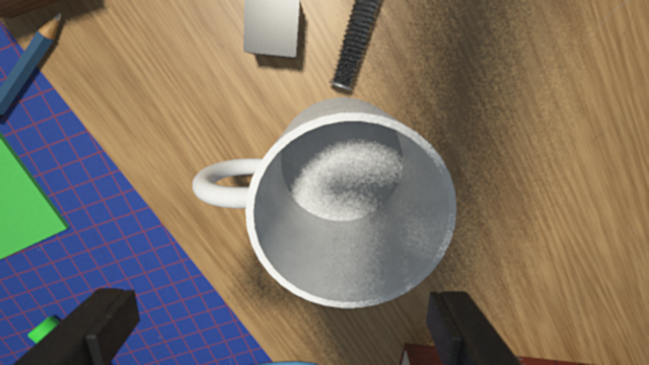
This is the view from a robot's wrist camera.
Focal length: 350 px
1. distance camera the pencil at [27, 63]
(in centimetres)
Roughly 21.6cm.
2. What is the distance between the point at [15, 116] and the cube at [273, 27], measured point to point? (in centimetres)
Approximately 19.2cm.
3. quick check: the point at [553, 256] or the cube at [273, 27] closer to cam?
Looks like the cube at [273, 27].
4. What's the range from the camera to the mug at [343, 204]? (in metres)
Roughly 0.248m from the viewpoint.
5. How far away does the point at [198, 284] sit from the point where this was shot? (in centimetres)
Roughly 27.4cm from the viewpoint.
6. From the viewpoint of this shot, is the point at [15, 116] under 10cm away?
No.
